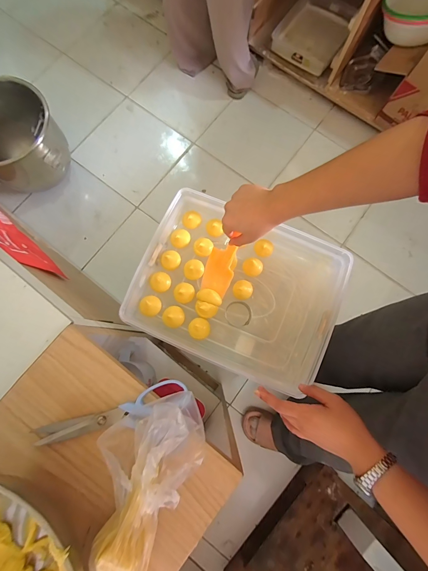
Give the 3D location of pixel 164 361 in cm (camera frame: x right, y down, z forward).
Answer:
(-13.5, 20.5, 74.2)

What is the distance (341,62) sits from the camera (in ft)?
3.463

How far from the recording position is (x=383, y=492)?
0.310 metres

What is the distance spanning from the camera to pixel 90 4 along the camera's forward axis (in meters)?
1.263

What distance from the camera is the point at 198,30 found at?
108.6 centimetres

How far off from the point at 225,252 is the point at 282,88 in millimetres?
1110

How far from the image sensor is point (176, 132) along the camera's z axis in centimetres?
123.8

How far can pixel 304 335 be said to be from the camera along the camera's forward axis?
544 millimetres

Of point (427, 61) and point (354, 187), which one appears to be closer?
point (354, 187)

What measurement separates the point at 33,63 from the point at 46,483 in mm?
1740

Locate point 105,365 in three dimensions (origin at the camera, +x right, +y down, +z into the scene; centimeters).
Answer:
(-14.4, 10.6, 36.5)

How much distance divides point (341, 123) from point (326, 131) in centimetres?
6.9

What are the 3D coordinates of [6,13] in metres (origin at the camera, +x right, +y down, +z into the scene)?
(-0.960, -1.252, 1.267)

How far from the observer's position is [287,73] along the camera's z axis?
1.245 m

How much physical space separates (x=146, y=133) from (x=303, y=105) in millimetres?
714

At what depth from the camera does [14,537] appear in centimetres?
31.6

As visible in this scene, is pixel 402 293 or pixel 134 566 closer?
pixel 134 566

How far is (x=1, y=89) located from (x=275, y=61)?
1092 mm

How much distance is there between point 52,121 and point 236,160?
0.756 meters

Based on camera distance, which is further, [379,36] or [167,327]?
[379,36]

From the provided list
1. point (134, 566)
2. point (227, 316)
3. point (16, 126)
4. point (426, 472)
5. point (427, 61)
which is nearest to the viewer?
point (134, 566)

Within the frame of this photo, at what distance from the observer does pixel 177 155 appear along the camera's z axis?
1.238 m

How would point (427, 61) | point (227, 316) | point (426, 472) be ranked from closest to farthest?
point (426, 472), point (227, 316), point (427, 61)
